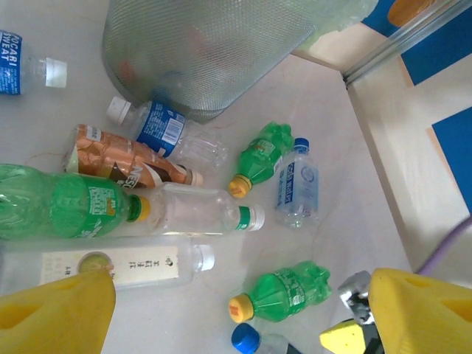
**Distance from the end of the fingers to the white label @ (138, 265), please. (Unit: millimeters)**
Approx. 218 mm.

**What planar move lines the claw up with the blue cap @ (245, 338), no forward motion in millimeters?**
8 mm to the right, 242 mm down.

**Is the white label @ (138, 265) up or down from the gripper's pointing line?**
Down.

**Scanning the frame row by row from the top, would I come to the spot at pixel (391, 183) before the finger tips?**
Yes.

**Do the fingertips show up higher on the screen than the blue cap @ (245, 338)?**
Yes.

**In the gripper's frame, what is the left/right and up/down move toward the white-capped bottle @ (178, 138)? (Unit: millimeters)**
76 mm to the left, 42 mm down.

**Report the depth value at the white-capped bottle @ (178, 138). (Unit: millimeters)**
Approx. 363 mm.

